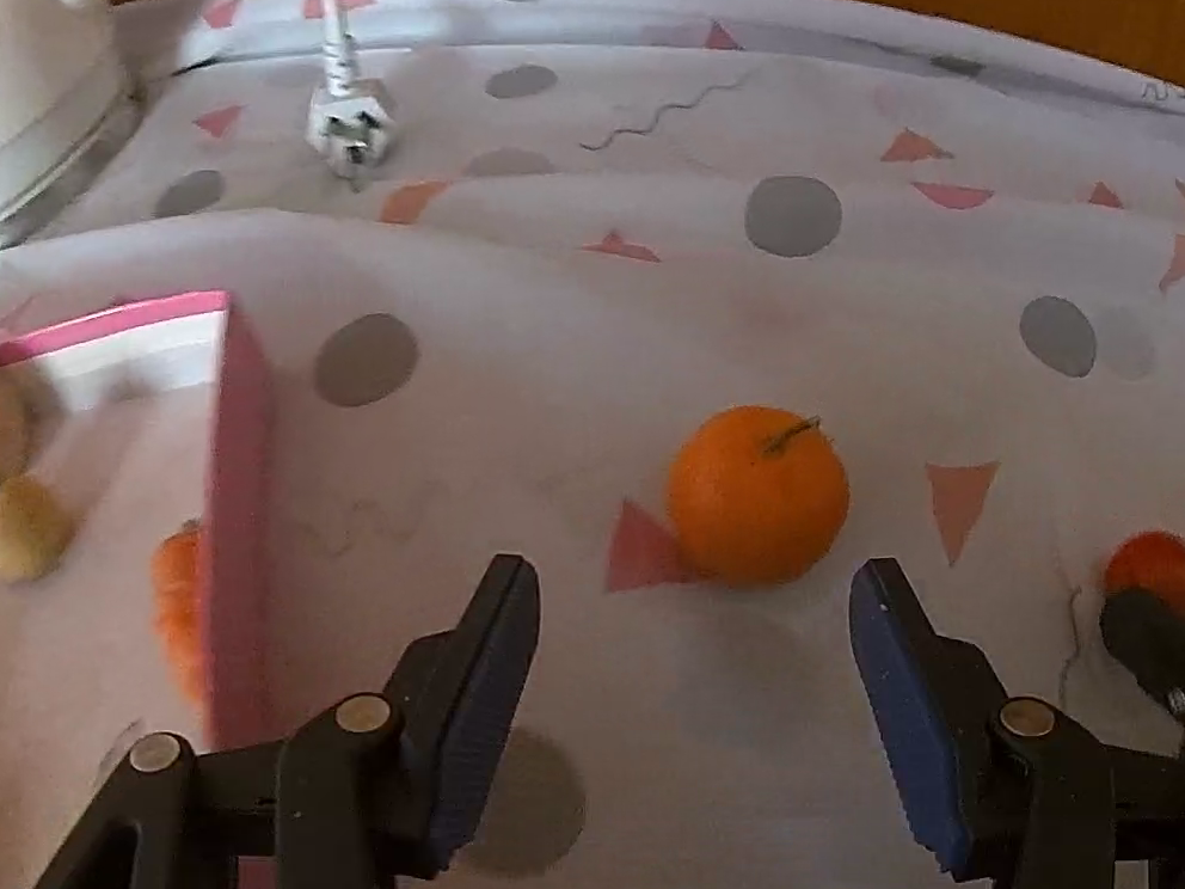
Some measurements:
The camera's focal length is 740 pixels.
what depth is the orange at column 760, row 491 at
Tell me briefly. Answer: 14.0 centimetres, roughly.
How wide is the orange at column 760, row 491, for grasping purposes? Tell me briefly. Answer: Somewhere near 3.7 centimetres.
Can you estimate how far the shallow pink-rimmed tray at column 123, row 437 is from the orange at column 760, row 491? Tell me briefly. Answer: About 16.8 centimetres.
